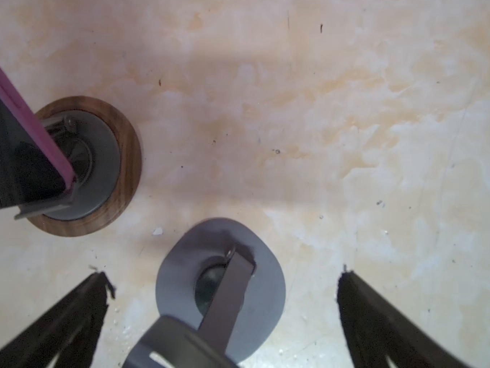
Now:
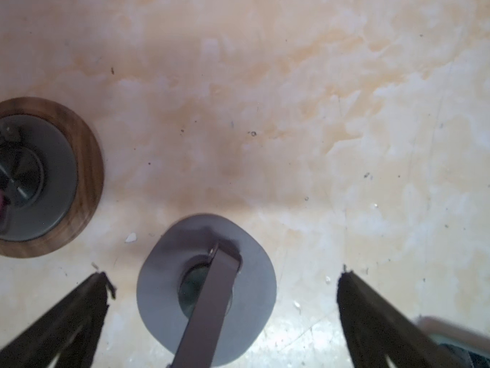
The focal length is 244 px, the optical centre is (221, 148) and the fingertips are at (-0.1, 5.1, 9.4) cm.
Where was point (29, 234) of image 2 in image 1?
[72, 215]
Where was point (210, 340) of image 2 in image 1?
[225, 328]
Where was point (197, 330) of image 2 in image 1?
[214, 318]
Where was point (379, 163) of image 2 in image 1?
[392, 193]
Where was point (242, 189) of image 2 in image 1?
[262, 200]
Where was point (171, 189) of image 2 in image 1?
[198, 192]
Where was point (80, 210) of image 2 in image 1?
[118, 199]
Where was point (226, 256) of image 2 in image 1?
[242, 259]
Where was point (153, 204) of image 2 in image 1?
[181, 203]
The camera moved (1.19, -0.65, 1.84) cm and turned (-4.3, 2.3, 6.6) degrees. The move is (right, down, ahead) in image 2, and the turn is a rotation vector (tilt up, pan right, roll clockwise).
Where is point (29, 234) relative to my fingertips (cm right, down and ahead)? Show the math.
Match in image 1: (72, 215)
Lens distortion: small
With the camera's turn undone = (72, 215) rotated by (4.3, -2.3, -6.6) degrees = (69, 214)
Disparity in x = 69 - 29 = 40 px
Pixels from centre = 69 - 221 = -152 px
Depth = (focal length × move right - pixels from centre × move ahead) / disparity = (244 × 1.19 - (-152) × 1.84) / 40 = (290.36 - (-279.68)) / 40 = 570.04 / 40 = 14.3 cm
Right of the camera ≈ -11.3 cm
Down from the camera ≈ 4.7 cm
From the fingertips = (right, down, depth) - fingertips = (-11.3, 4.7, 14.3) - (-0.1, 5.1, 9.4) = (-11.2, -0.4, 4.9) cm
If I closed now, would that point be between the fingertips? no
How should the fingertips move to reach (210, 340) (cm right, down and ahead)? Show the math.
Match in image 1: (225, 328)
Lens distortion: small
With the camera's turn undone = (225, 328) rotated by (4.3, -2.3, -6.6) degrees = (234, 300)
Disparity in y = 300 - 340 = -40 px
Pixels from centre = 300 - 148 = 152 px
Depth = (focal length × move down - pixels from centre × move ahead) / disparity = (244 × (-0.65) - 152 × 1.84) / (-40) = (-158.6 - 279.68) / (-40) = -438.28 / (-40) = 11.0 cm
Right of the camera ≈ -0.5 cm
Down from the camera ≈ 8.1 cm
From the fingertips = (right, down, depth) - fingertips = (-0.5, 8.1, 11.0) - (-0.1, 5.1, 9.4) = (-0.4, 3.0, 1.6) cm
If I closed now, would that point be between the fingertips? no
